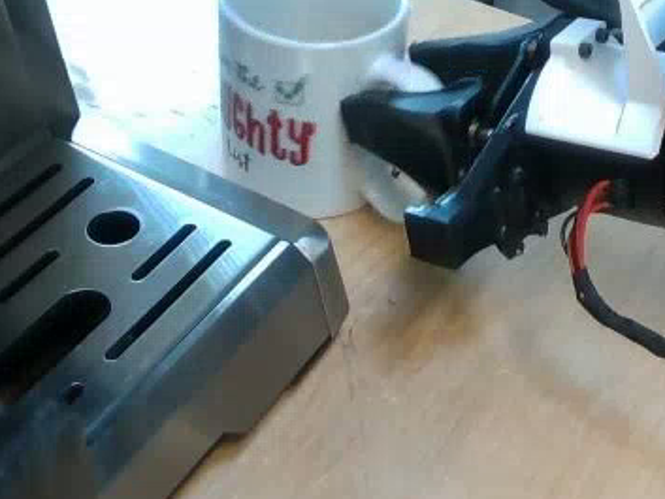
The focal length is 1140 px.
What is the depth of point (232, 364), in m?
0.388
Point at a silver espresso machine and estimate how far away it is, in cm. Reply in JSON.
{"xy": [38, 311], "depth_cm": 38.6}
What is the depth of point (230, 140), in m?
0.510
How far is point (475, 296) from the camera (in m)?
0.484
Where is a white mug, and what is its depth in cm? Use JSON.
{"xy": [315, 16], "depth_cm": 51.9}
